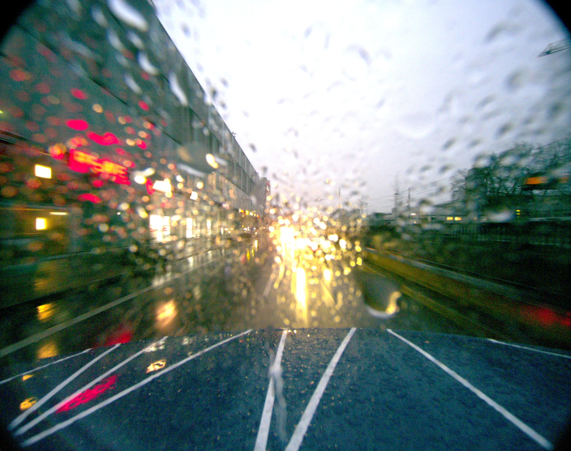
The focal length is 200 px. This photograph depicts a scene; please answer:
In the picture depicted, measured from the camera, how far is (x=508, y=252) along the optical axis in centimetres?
831

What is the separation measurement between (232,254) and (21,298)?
825 centimetres

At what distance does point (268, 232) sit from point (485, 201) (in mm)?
54153

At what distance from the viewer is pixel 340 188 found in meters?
43.7

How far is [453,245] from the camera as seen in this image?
11.5 metres

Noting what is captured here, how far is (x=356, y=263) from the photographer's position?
7.76 m

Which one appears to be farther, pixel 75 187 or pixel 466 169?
pixel 466 169

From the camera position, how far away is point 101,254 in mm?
10865

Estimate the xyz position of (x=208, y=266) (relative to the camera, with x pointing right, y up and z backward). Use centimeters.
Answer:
(-348, -173, -889)

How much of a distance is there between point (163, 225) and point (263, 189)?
57.0 m

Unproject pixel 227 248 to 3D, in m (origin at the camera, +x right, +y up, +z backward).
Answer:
(-5.60, -2.00, -18.90)

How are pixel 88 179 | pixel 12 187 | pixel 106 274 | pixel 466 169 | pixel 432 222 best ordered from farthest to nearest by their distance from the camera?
1. pixel 432 222
2. pixel 466 169
3. pixel 88 179
4. pixel 106 274
5. pixel 12 187

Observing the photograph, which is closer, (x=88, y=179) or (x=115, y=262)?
(x=115, y=262)

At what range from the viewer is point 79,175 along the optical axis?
982 cm

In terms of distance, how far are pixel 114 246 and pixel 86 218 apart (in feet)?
7.18

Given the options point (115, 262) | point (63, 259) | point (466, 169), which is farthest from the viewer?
point (466, 169)

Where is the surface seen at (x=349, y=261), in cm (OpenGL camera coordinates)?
(267, -141, -850)

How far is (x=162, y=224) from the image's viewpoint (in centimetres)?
1790

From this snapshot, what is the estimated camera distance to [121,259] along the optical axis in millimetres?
8635

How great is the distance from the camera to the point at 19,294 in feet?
16.2

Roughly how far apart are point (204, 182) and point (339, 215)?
2935cm

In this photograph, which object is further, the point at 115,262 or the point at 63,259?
the point at 63,259

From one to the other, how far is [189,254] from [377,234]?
1059cm
